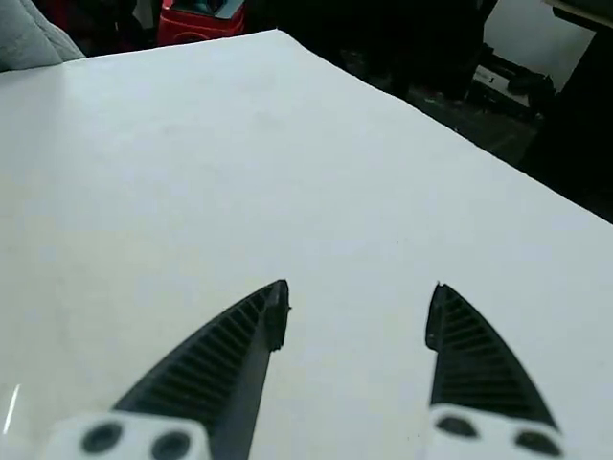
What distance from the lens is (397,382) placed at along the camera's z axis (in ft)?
0.748

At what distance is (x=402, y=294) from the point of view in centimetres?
26.9

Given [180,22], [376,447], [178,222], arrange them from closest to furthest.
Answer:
[376,447]
[178,222]
[180,22]

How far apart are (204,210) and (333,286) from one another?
0.103m

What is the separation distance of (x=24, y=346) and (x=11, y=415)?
0.115 ft

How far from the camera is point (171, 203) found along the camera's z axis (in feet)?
0.959

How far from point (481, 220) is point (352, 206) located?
0.098 m

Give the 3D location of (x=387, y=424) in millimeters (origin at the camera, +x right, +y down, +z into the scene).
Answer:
(34, 95, 212)

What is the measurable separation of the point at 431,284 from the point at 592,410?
0.107 metres

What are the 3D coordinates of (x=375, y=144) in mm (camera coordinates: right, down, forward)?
(51, -75, 378)

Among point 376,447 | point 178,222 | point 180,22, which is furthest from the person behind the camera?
point 180,22

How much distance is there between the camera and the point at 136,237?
0.268m

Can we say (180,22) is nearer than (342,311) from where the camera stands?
No

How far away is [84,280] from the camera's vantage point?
24.2 cm

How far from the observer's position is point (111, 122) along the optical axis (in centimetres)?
34.4

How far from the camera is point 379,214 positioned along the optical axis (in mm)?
315

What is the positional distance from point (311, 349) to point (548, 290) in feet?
0.543

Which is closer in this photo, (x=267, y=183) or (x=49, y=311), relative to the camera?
(x=49, y=311)

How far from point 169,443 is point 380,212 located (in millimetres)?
258

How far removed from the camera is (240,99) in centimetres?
39.5

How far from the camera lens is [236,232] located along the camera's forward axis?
284 millimetres

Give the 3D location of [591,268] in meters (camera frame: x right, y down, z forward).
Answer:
(0.193, 0.027, 0.306)
